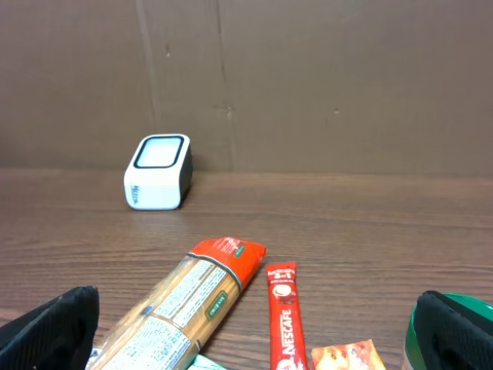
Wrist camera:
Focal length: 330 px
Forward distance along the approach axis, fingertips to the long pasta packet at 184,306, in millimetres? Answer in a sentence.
Along where the gripper points, the separation between its tips and the long pasta packet at 184,306 is 148 millimetres.
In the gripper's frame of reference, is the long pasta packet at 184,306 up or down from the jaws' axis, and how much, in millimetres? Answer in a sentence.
The up/down offset of the long pasta packet at 184,306 from the tool axis, in the gripper's frame, is 147 millimetres down.
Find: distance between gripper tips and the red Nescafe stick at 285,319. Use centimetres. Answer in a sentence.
From the end effector fingertips to the red Nescafe stick at 285,319 it is 23 centimetres.
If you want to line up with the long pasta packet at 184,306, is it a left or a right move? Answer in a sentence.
The side of the gripper that the long pasta packet at 184,306 is on is the left.
